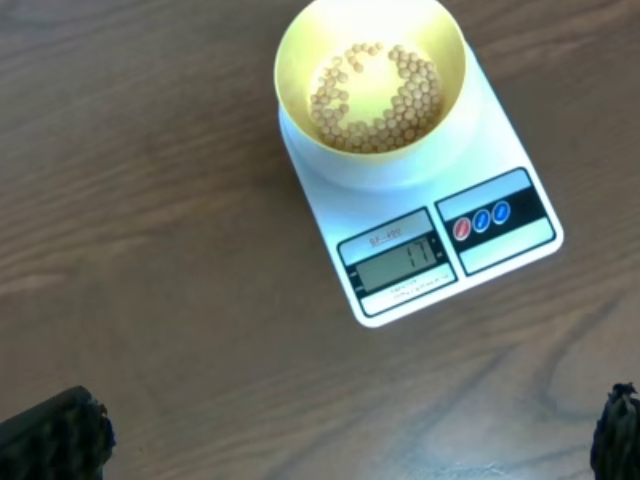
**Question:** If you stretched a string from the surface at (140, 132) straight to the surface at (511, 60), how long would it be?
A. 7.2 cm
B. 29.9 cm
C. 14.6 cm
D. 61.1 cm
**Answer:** B. 29.9 cm

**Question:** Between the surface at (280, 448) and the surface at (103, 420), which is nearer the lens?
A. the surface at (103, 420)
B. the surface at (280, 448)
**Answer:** A. the surface at (103, 420)

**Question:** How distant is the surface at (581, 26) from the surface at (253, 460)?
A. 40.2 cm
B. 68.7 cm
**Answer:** A. 40.2 cm

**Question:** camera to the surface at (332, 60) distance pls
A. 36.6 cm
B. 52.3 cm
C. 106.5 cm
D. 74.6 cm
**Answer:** A. 36.6 cm

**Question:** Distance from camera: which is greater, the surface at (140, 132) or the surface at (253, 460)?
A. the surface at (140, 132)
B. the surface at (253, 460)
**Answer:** A. the surface at (140, 132)

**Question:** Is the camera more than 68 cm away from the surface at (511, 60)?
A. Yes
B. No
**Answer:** B. No

